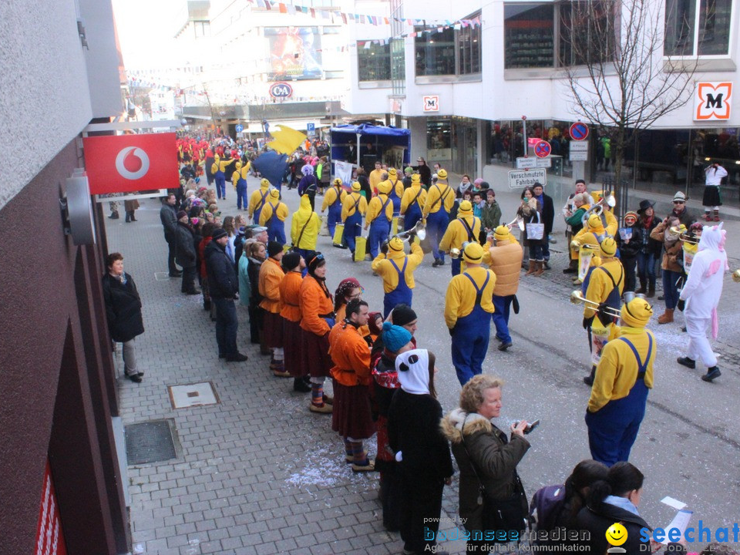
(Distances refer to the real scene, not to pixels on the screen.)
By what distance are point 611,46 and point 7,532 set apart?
17.3 m

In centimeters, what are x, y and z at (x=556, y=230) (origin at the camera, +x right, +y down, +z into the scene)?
(474, -120, 1824)

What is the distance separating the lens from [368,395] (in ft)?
20.3

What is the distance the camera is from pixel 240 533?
19.2ft

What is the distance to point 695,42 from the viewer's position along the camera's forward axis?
16.6m

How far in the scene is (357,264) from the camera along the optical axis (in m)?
15.7

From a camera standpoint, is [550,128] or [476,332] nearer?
[476,332]

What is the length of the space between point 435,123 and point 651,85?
17.7 m

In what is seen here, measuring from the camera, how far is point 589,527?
148 inches

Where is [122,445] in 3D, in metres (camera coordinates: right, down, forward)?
(-2.49, 1.69, 7.21)

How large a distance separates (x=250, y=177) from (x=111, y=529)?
1251 inches

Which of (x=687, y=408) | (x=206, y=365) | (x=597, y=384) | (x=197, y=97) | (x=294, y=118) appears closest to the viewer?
(x=597, y=384)

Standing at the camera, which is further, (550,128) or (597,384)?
(550,128)

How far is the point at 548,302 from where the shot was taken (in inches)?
485

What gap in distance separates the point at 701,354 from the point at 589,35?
9.84 meters

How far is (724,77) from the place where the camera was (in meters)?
16.6

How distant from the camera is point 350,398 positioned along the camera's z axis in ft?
21.4

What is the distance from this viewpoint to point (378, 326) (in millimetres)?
6547

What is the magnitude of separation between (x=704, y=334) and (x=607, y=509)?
18.9 ft

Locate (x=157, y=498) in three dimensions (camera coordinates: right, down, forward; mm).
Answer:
(-1920, 1996, 6492)

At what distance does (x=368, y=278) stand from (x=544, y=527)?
10.4 meters

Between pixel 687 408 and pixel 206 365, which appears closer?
pixel 687 408

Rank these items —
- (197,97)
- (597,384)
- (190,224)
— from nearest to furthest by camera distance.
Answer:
(597,384)
(190,224)
(197,97)
